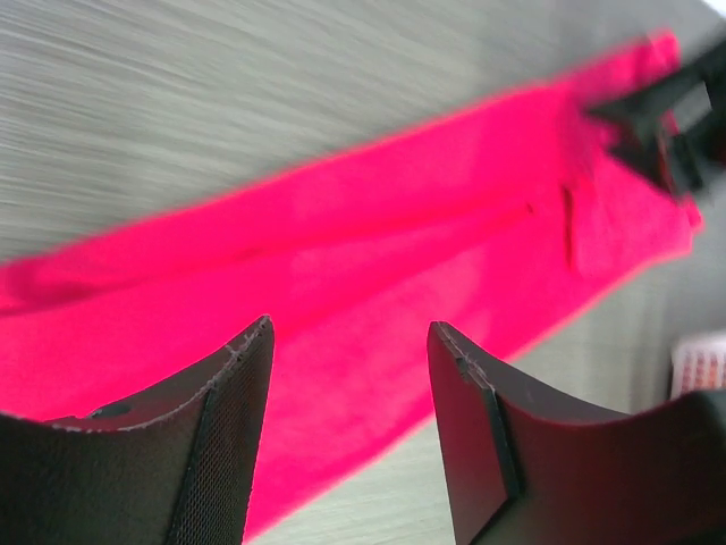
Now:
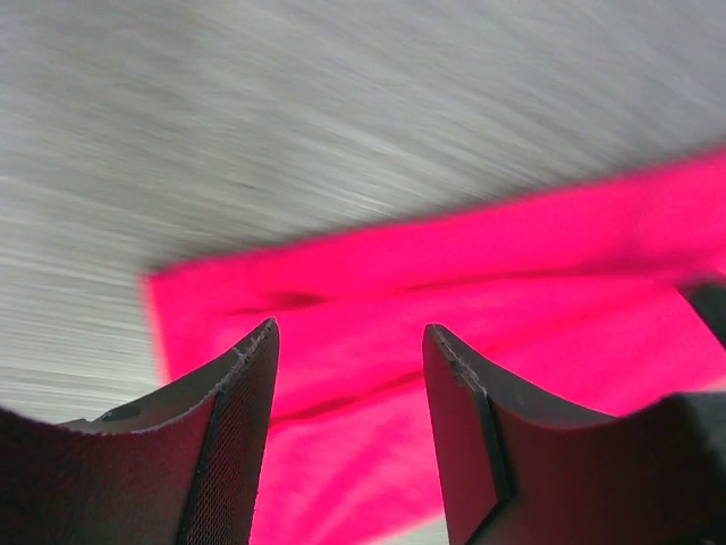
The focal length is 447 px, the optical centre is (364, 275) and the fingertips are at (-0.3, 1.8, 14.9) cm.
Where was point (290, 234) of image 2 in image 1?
[46, 240]
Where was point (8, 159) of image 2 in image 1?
out of view
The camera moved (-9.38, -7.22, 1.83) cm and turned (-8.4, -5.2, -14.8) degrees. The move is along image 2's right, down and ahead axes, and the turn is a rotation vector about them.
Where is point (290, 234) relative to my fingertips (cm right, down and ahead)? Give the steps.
Match in image 1: (46, 240)
Lens distortion: small
Without the rotation = (46, 240) rotated by (8.4, 5.2, 14.8) degrees = (120, 103)
Shift in x = 120 − 290 = -170 px
Pixels from centre = 120 − 364 = -244 px
Depth = (focal length × move right − pixels from centre × move ahead) ÷ shift = (447 × (-9.38) − (-244) × 1.83) ÷ (-170) = (-4192.86 − (-446.52)) ÷ (-170) = -3746.34 ÷ (-170) = 22.0 cm
Right of the camera = (x − centre x) × depth ÷ focal length = (290 − 364) × 22.0 ÷ 447 = -3.6 cm
Down from the camera = (y − centre y) × depth ÷ focal length = (234 − 275) × 22.0 ÷ 447 = -2.0 cm
Offset = (right, down, depth) − fingertips = (-3.6, -2.0, 22.0) − (-0.3, 1.8, 14.9) = (-3.3, -3.8, 7.1) cm
Would the fingertips close on that exact spot? no
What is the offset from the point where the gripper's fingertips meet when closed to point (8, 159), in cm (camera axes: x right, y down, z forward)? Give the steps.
Match in image 1: out of view, so can't triangulate
Depth by eye ≈ 16.9 cm
Right of the camera ≈ -13.7 cm
Down from the camera ≈ -4.4 cm
Offset = (right, down, depth) − fingertips = (-13.7, -4.4, 16.9) − (-0.3, 1.8, 14.9) = (-13.4, -6.2, 2.0) cm
Would the fingertips close on that exact spot? no
